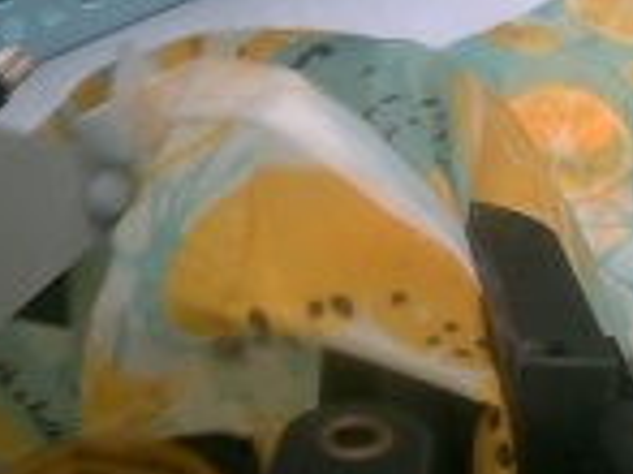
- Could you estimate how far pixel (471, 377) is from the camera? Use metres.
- 0.082 metres.
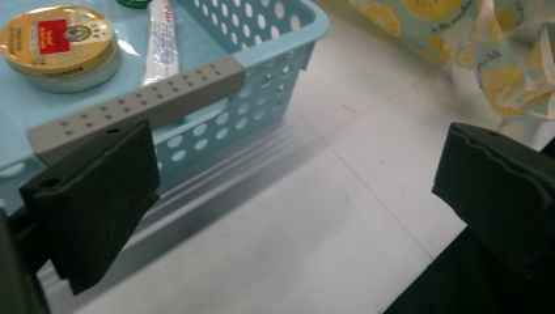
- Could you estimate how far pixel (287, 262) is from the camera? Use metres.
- 0.160 metres.
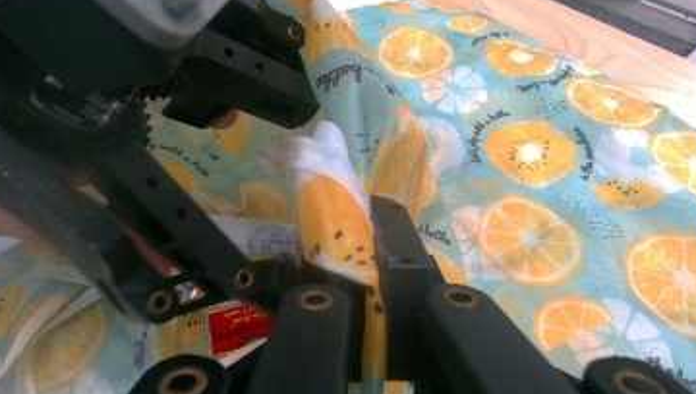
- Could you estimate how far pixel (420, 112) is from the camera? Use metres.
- 0.266 metres.
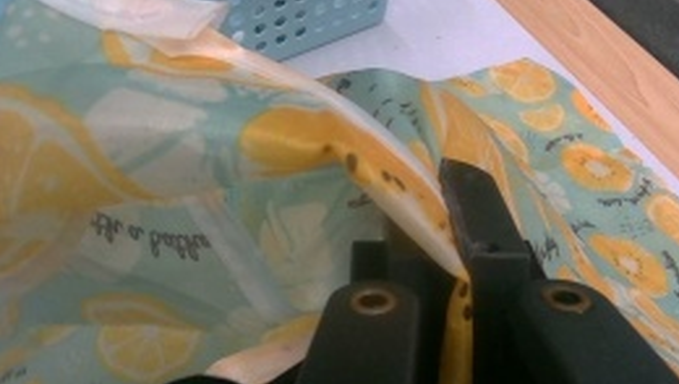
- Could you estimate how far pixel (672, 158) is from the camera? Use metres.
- 0.391 metres.
